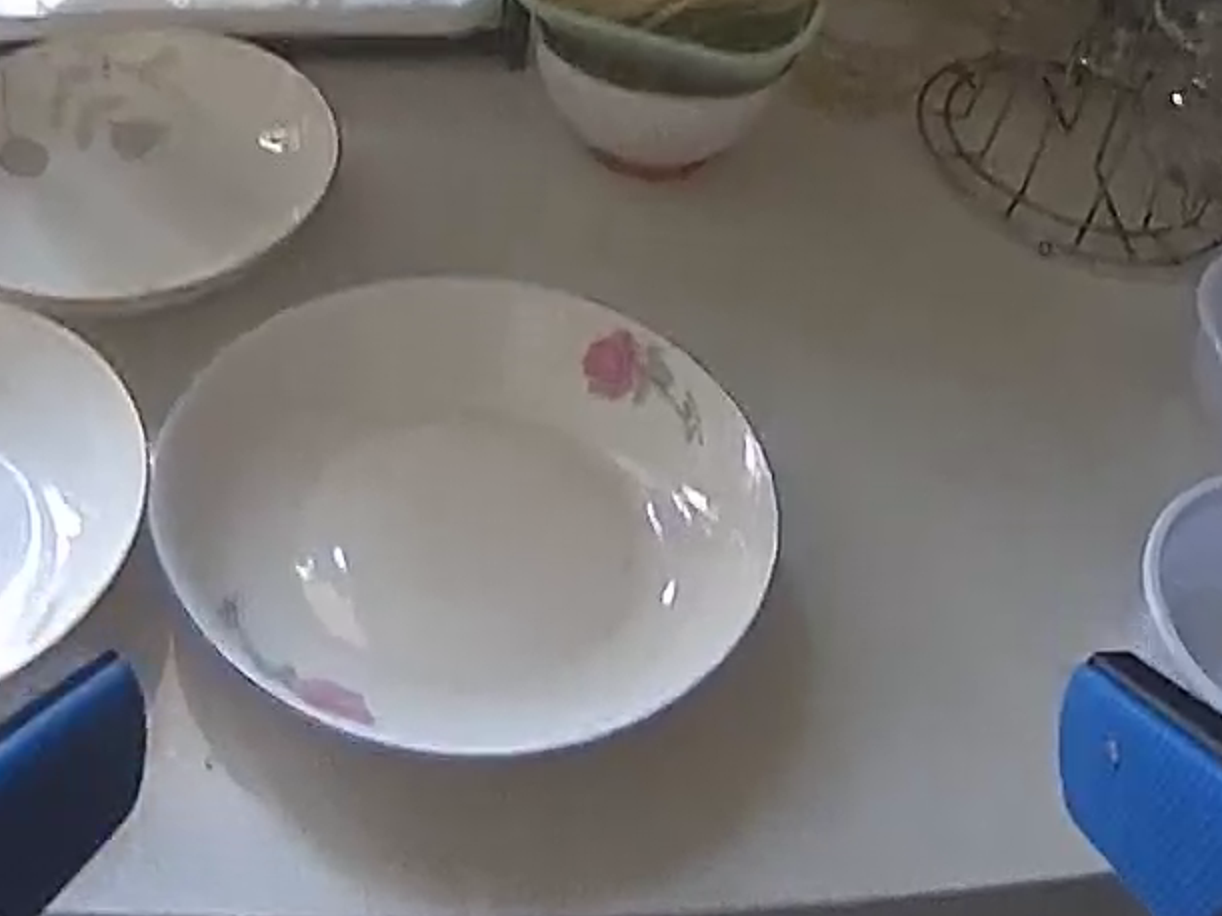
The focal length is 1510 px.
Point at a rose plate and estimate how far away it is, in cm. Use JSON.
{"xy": [465, 517], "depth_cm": 52.0}
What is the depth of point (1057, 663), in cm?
50.7
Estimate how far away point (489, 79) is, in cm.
72.6
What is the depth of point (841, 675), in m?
0.494
